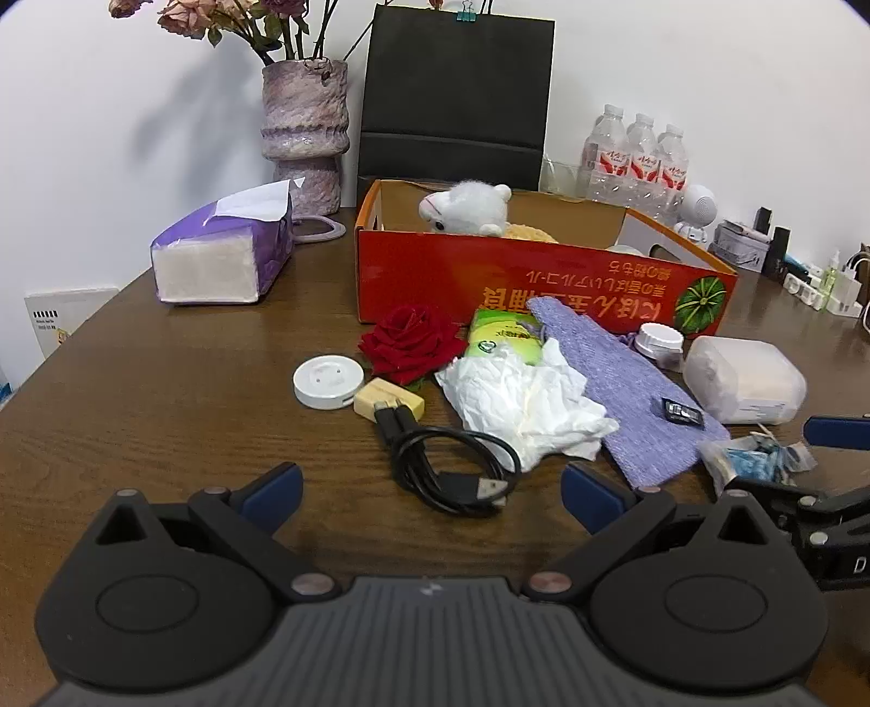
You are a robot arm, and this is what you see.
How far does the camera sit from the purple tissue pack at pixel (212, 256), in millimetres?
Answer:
285 millimetres
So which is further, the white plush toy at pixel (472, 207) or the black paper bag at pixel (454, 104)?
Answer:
the black paper bag
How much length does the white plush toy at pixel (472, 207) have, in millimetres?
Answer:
62 millimetres
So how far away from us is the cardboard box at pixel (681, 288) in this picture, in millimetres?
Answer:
289 millimetres
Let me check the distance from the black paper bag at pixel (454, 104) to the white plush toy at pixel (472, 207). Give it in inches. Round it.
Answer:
13 inches
